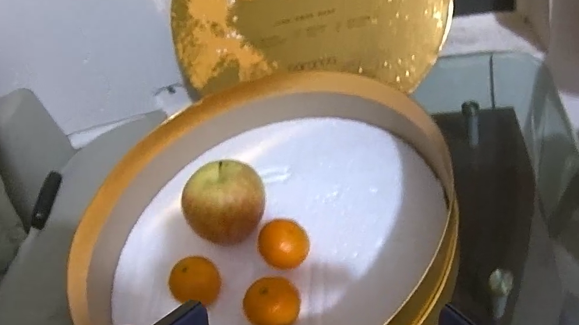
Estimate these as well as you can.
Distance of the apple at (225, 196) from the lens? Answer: 37.1 cm or so.
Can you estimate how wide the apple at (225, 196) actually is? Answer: Close to 7.6 cm.
